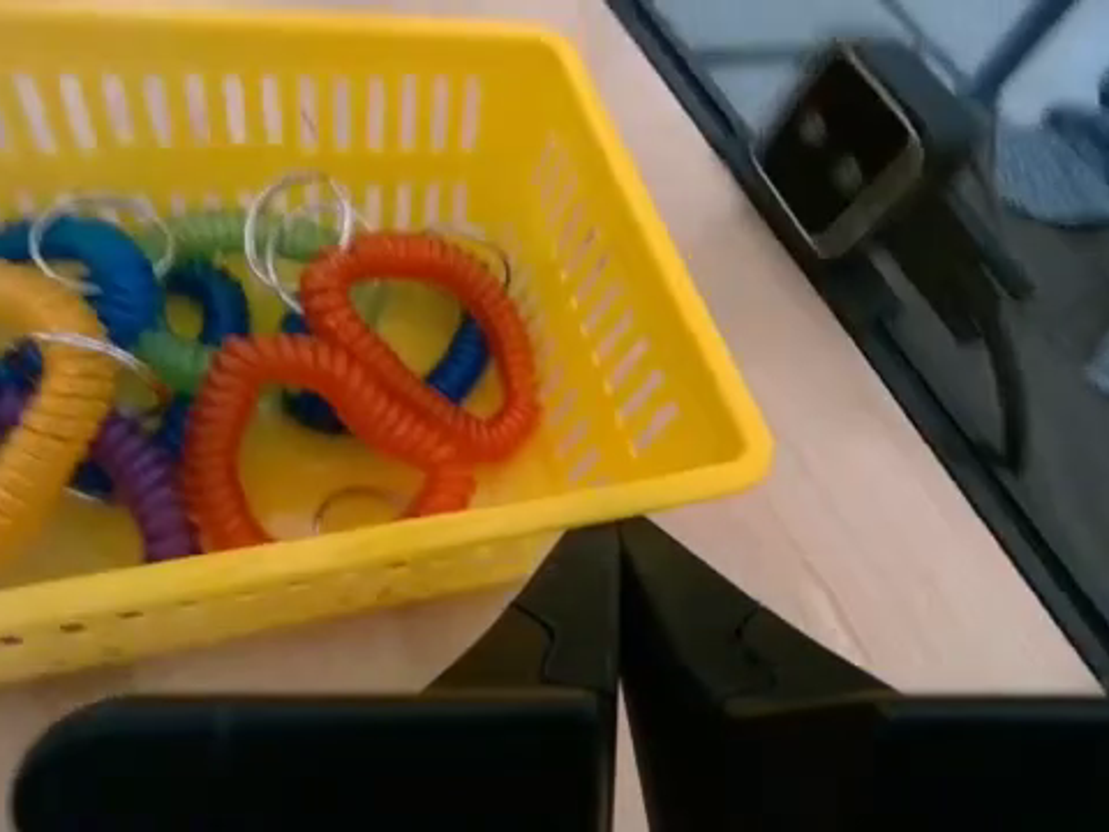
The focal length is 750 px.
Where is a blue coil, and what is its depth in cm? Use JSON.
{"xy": [456, 373], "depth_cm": 16.5}
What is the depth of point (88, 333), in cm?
12.2
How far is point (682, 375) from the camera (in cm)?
13.0
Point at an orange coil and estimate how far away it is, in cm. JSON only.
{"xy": [389, 255], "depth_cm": 15.4}
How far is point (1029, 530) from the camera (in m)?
0.195
